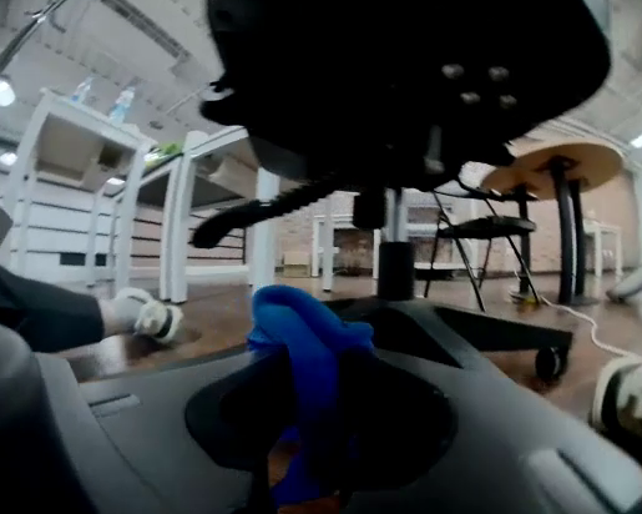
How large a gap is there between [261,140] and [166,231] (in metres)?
0.789

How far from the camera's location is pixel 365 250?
106.05 inches

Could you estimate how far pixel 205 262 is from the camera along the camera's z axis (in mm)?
2427

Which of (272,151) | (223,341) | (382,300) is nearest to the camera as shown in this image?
(382,300)

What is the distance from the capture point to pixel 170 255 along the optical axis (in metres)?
0.764

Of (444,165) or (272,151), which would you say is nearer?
(444,165)

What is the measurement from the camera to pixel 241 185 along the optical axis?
0.955 metres

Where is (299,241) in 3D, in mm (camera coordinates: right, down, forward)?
(-342, -252, 3014)

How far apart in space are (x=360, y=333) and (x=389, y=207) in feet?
0.601

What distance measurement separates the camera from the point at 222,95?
0.599ft

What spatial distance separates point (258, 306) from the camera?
4.03 inches

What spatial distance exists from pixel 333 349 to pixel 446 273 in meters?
2.772

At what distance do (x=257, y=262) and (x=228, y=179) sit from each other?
0.566 m

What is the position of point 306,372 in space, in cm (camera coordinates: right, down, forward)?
(-0.7, 5.8, 8.6)

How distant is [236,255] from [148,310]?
292.9cm

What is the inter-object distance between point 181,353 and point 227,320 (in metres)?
0.266

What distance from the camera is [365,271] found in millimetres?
2662

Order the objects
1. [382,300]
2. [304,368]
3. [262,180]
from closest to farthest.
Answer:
[304,368]
[382,300]
[262,180]

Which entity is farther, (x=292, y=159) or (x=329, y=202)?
(x=329, y=202)

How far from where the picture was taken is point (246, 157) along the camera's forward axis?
83.4cm

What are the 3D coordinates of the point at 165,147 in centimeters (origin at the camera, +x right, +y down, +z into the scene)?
(-104.7, -72.5, 93.4)

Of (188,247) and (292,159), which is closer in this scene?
(292,159)

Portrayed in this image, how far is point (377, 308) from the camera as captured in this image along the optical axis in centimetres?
19.3
